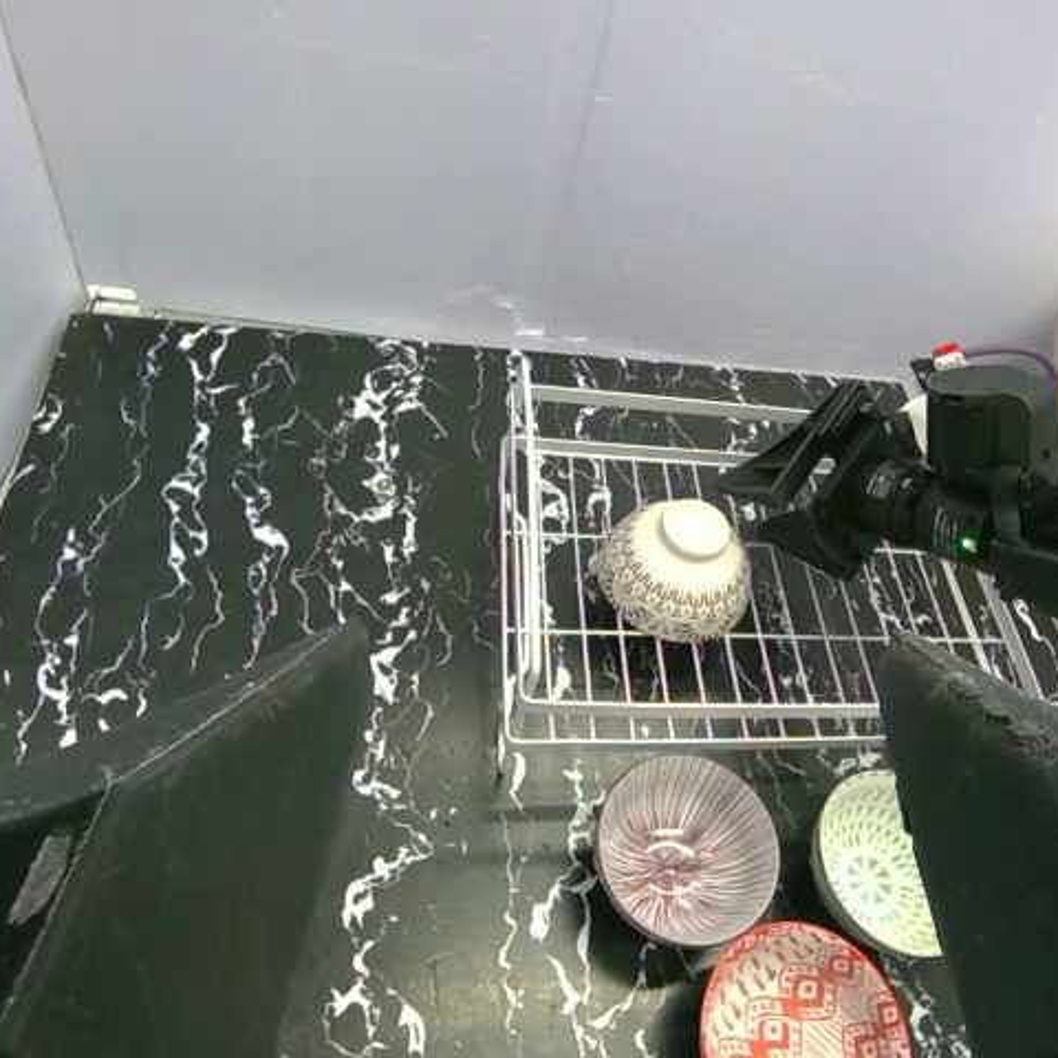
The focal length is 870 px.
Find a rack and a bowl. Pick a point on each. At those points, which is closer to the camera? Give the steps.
Rack: at (591, 452), depth: about 75.9 cm
Bowl: at (684, 849), depth: about 54.5 cm
Comparison: 54.5 < 75.9
Closer: bowl
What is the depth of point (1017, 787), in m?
0.094
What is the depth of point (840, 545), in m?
0.602
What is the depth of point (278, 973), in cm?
11.2
